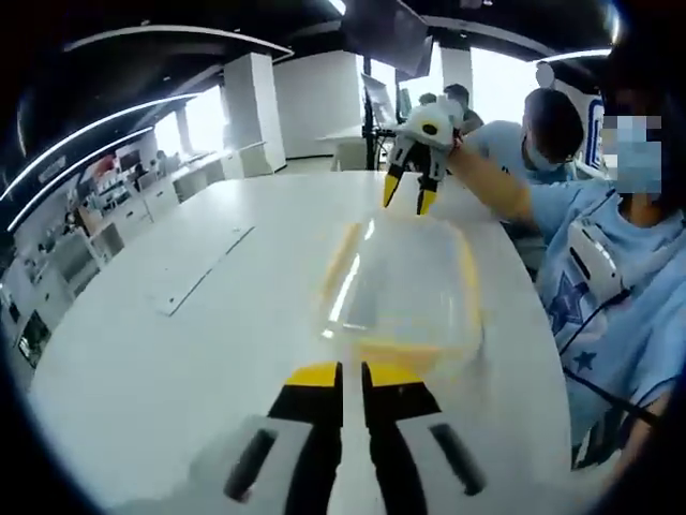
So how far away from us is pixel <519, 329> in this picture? Maybe 215 millimetres.
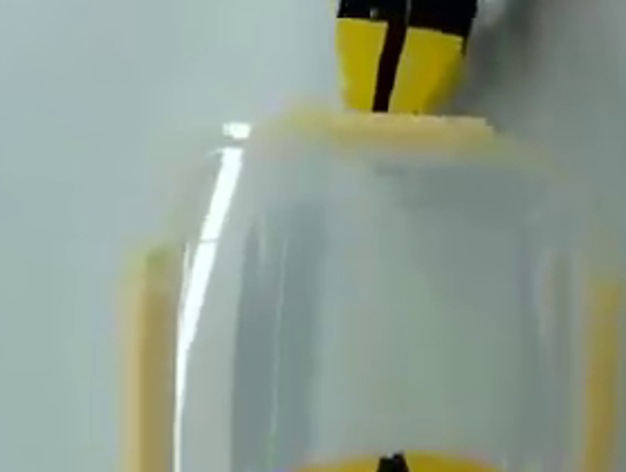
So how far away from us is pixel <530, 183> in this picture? Maybe 206 millimetres.
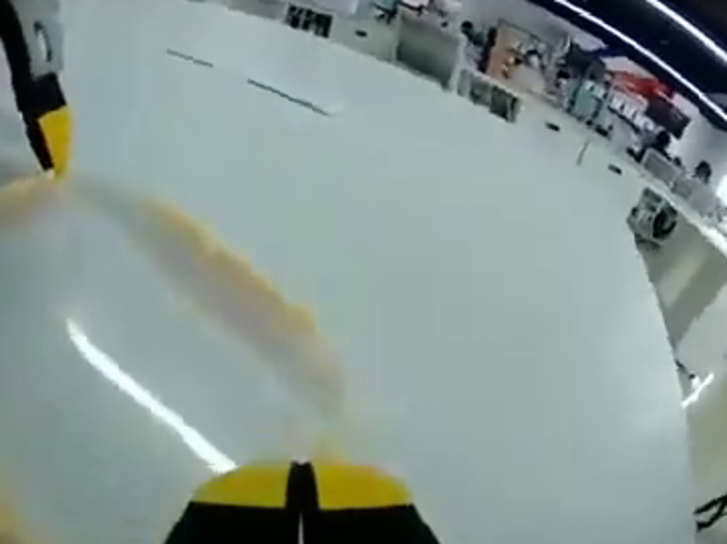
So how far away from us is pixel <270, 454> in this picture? Maybe 135 millimetres.
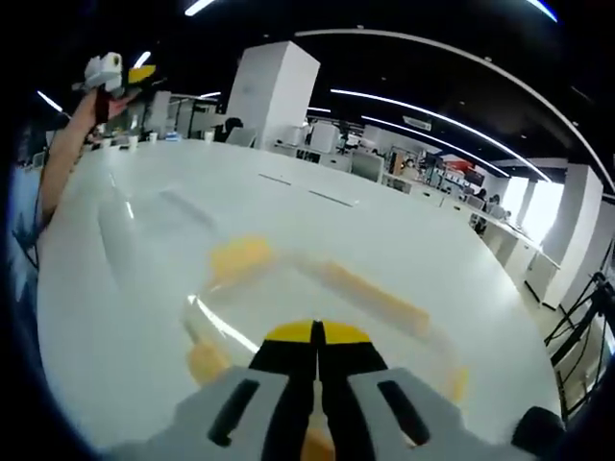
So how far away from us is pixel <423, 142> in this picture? Maybe 4569 millimetres.
